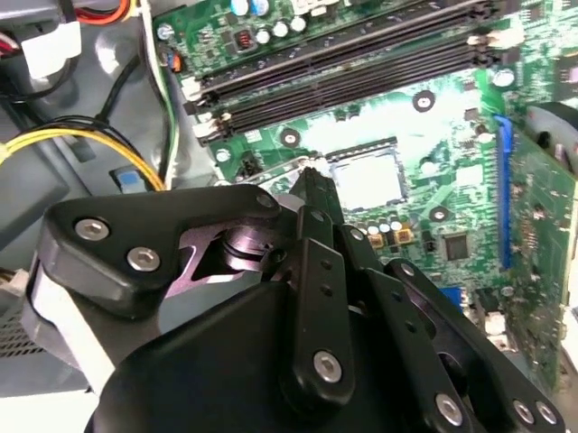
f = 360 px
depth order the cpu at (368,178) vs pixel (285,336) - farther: the cpu at (368,178)
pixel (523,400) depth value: 3.2 in
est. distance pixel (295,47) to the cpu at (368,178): 3.3 in
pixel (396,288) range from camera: 3.9 in
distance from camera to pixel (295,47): 6.6 in
